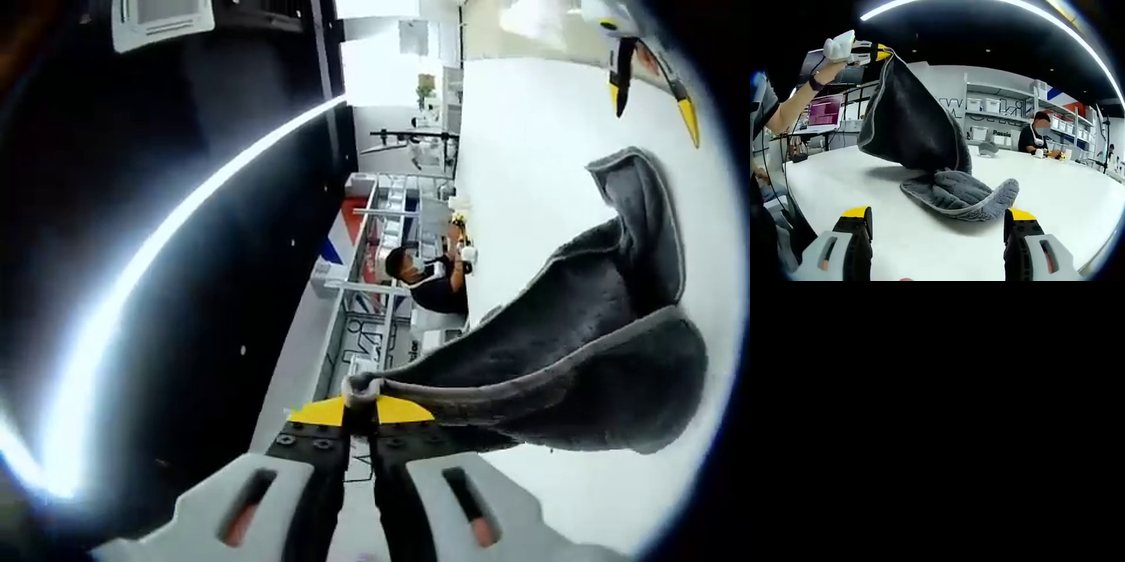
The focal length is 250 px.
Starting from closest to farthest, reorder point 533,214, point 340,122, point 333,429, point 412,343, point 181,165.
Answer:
1. point 333,429
2. point 533,214
3. point 181,165
4. point 412,343
5. point 340,122

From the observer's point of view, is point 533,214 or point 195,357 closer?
point 533,214

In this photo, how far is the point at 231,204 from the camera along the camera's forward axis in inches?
88.45

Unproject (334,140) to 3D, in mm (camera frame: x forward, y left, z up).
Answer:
(4564, 707, 3043)

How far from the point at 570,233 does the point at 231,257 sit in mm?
2668

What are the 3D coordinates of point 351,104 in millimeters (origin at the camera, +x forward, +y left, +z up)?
(4883, 416, 4382)

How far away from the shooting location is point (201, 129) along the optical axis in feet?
5.415

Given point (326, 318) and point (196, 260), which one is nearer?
point (196, 260)

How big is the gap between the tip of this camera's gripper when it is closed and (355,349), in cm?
288.3

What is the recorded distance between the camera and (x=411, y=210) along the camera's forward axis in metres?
4.523

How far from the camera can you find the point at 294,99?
3063 millimetres

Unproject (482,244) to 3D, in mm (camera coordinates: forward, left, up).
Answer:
(1067, -538, 181)

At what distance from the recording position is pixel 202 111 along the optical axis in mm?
1574

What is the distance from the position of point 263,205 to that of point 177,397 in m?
2.358

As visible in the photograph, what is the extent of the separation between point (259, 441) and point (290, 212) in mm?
3024

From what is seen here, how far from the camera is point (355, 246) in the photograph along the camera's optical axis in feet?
10.969

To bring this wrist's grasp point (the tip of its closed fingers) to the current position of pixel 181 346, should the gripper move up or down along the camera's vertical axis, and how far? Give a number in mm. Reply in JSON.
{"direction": "down", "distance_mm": 486}

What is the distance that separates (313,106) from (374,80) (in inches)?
74.45

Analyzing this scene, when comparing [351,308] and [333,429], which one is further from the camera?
[351,308]

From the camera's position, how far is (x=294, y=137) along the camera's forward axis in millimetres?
3227

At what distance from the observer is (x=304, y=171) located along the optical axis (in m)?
3.581

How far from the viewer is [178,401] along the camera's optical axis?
4.867 feet

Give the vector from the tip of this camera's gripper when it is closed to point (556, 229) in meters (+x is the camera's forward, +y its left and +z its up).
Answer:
(0.321, -0.444, 0.179)

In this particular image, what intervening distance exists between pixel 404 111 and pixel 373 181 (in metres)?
2.062

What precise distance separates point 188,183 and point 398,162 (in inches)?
194.34

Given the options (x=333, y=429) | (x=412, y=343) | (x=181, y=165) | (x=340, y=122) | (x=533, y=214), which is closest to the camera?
(x=333, y=429)

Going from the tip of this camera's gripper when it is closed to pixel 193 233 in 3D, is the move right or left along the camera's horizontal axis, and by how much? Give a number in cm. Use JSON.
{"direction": "left", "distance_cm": 156.9}
